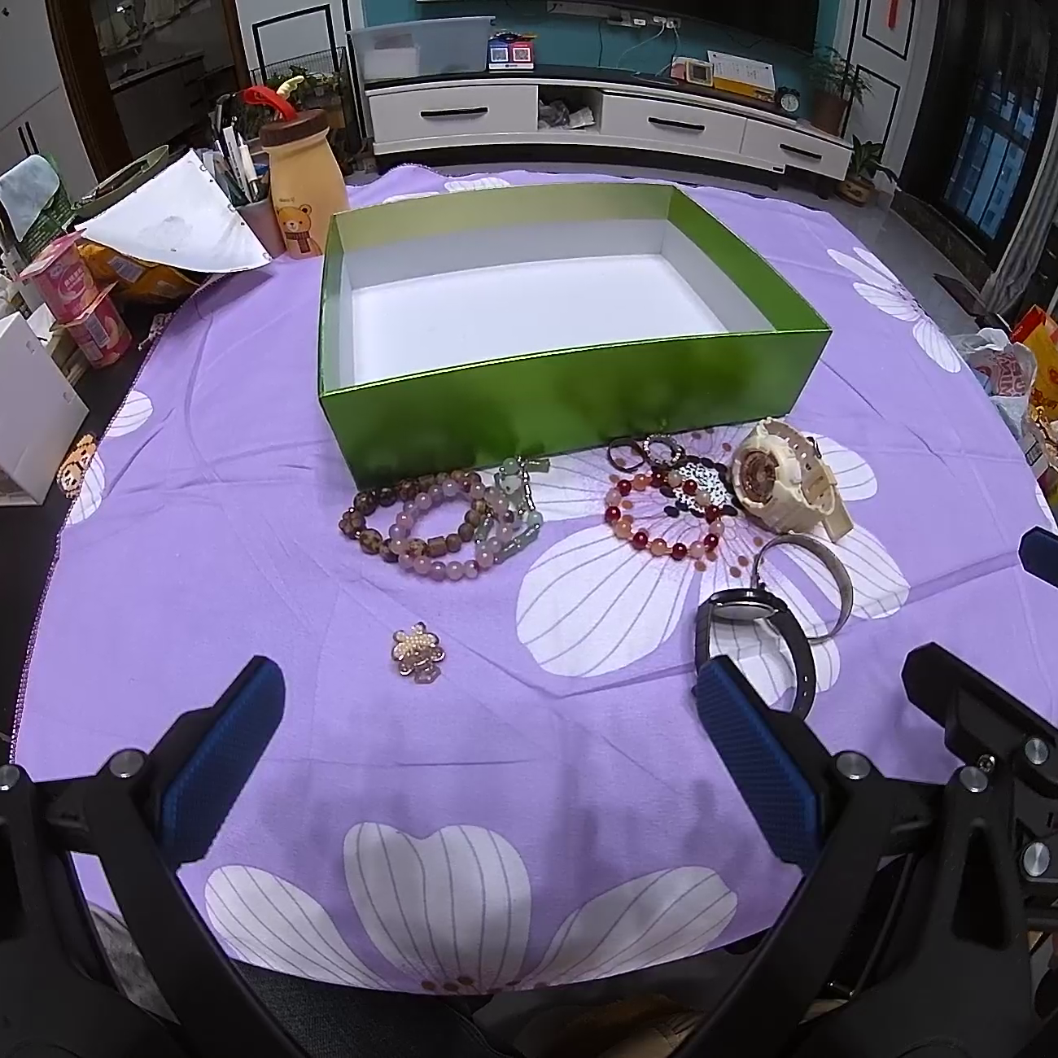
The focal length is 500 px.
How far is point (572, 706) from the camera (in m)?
0.20
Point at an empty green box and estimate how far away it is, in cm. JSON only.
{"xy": [570, 408], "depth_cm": 23.6}
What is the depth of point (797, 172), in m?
1.50
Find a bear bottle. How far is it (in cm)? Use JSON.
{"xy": [302, 196], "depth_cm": 34.9}
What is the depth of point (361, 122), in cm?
138.4
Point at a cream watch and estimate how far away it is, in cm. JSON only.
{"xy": [790, 481], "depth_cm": 21.4}
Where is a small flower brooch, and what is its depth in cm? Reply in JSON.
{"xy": [417, 652], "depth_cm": 20.4}
